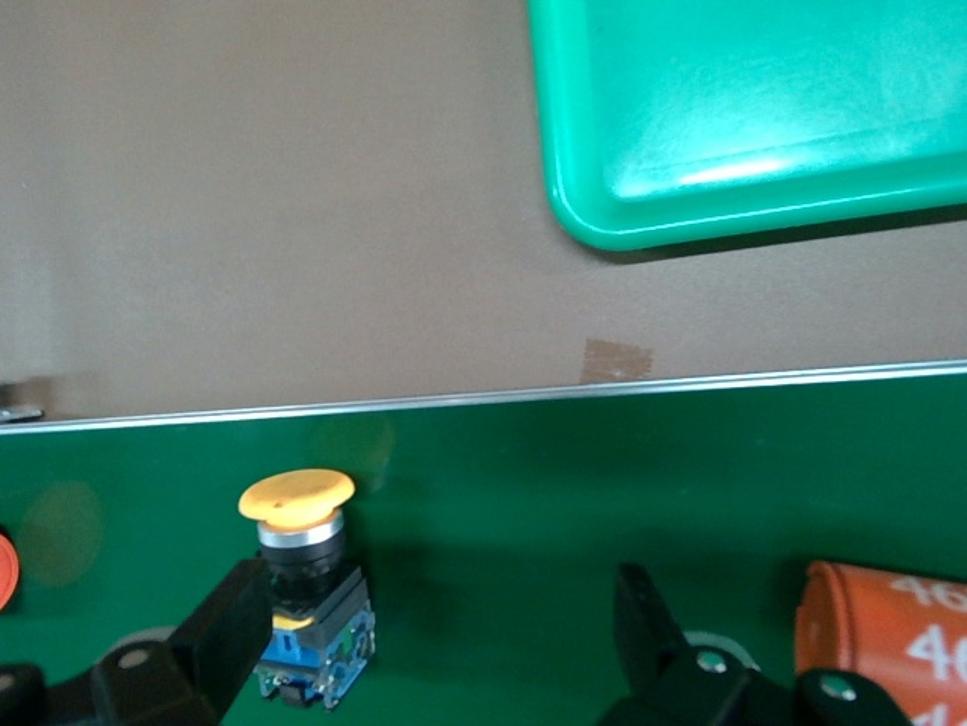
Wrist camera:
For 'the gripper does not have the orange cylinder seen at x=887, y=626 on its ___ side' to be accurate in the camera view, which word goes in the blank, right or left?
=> left
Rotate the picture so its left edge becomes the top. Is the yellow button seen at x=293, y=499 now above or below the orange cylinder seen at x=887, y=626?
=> above
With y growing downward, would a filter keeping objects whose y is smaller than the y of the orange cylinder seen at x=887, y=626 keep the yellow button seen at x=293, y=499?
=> yes
